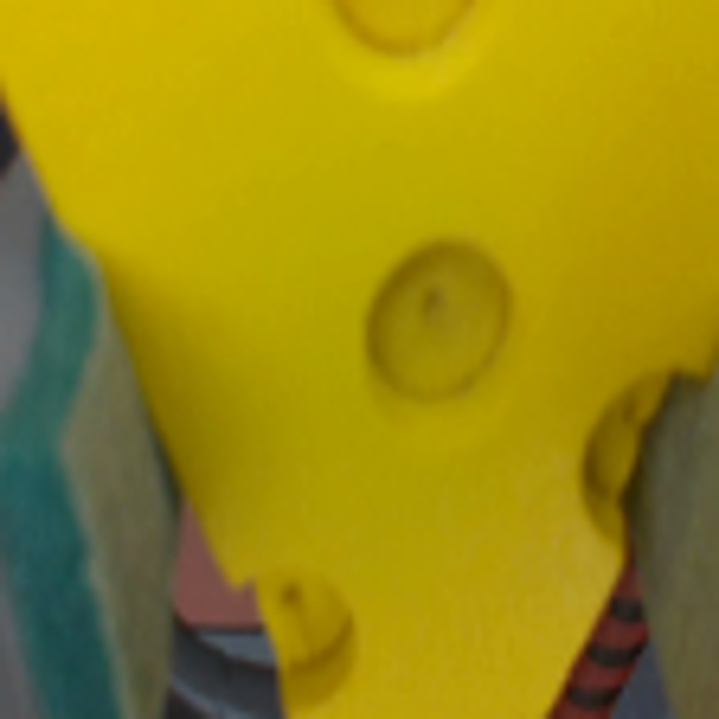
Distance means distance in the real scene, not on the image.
What's the as-the-crow-flies distance from pixel <606, 35> to pixel <215, 131>? A rough figure will do.
0.03 metres

Quick one: depth of pixel <234, 324>? A rough figure will do.
0.07 metres

Using depth, how far is pixel <542, 86> from pixel <234, 324>? A rough figure will do.
0.03 metres

Estimate how far from the lens pixel <465, 503> is. A rough figure will do.
0.08 metres

How far is it from pixel <465, 503> over to pixel <587, 67>? A rough figure will do.
0.03 metres

